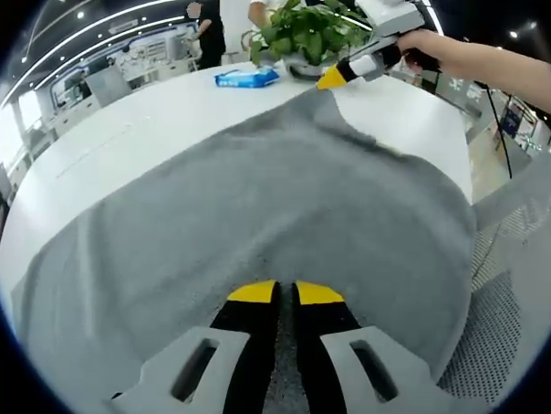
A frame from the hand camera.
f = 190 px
**For this image, determine the depth of the blue packet located at column 243, row 77. In cm, please.**
The camera is separated from the blue packet located at column 243, row 77 by 42.7 centimeters.

**Work out how far the grey towel located at column 255, row 208 is from the camera's viewpoint. In cm, please.**
The distance from the camera to the grey towel located at column 255, row 208 comes out to 16.5 centimeters.

**Range to the point at column 125, row 179 in cm?**
The distance from the camera to the point at column 125, row 179 comes out to 19.4 centimeters.

**Between the grey towel located at column 255, row 208 and the blue packet located at column 243, row 77, what's the distance in cm?**
Going straight from the grey towel located at column 255, row 208 to the blue packet located at column 243, row 77 covers 43.9 centimeters.

**Of the point at column 156, row 169 and the point at column 173, row 207, which has the smaller depth?**
Of the point at column 173, row 207 and the point at column 156, row 169, the one nearer the lens is the point at column 173, row 207.

**Camera-to-point at column 147, row 177 range in cm?**
Along the camera's viewing axis, the point at column 147, row 177 is 19.4 centimeters out.

**i need the depth for the point at column 410, row 102
In cm, please.**
The distance from the camera to the point at column 410, row 102 comes out to 49.5 centimeters.

